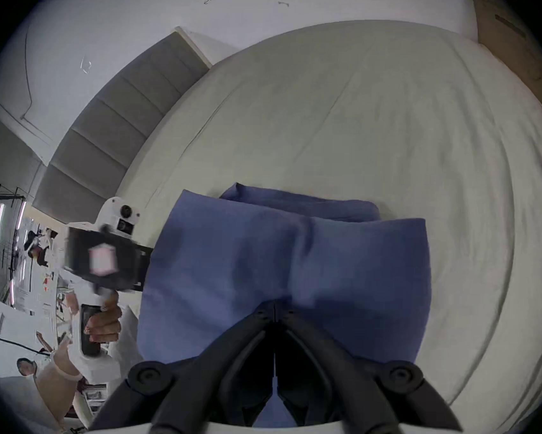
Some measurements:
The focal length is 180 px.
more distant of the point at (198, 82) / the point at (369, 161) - the point at (198, 82)
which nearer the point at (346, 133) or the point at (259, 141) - the point at (346, 133)
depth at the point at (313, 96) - 8.4 inches
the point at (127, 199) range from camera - 16.2 inches
